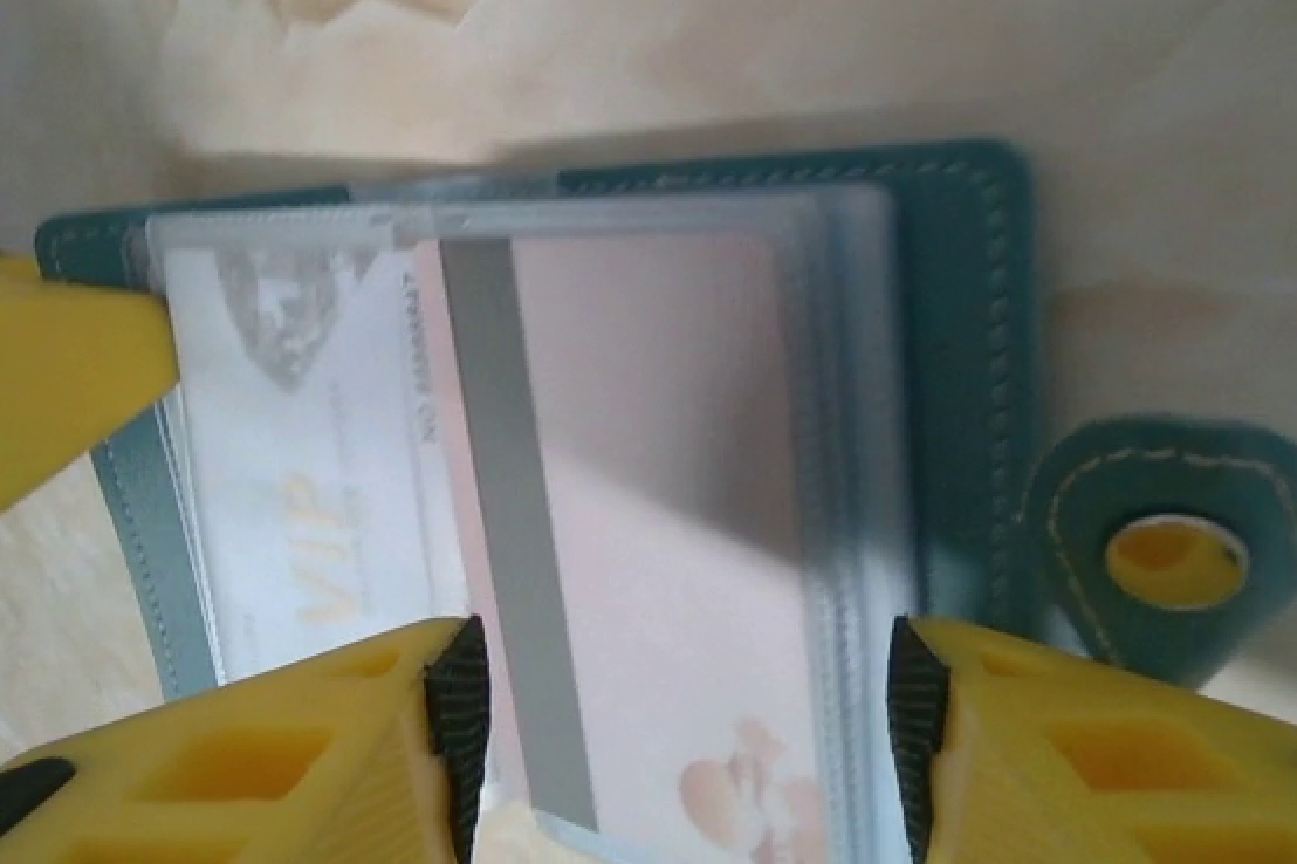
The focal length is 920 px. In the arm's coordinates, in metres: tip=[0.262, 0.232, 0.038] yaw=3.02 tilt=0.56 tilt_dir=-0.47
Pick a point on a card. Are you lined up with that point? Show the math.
Card: at (661, 446)
Where the gripper would land: (757, 589)
Error right in the image ≈ -0.012 m
Error up in the image ≈ 0.016 m
Image right, in the arm's axes = (cos(yaw), sin(yaw)) = (cos(3.02), sin(3.02)) = (-0.993, 0.121)
Image up, in the arm's axes = (-sin(yaw), cos(yaw)) = (-0.121, -0.993)
Move = error right × image right + error up × image up = -0.012 × (-0.993, 0.121) + 0.016 × (-0.121, -0.993) = (0.010, -0.017) m
New position = tip + move = (0.262, 0.232) + (0.010, -0.017) = (0.272, 0.215) m
Length of the move = √(0.010² + (-0.017)²) = 0.01972 m
Lined up (within 0.02 m)? 0.01972 < 0.02, so yes
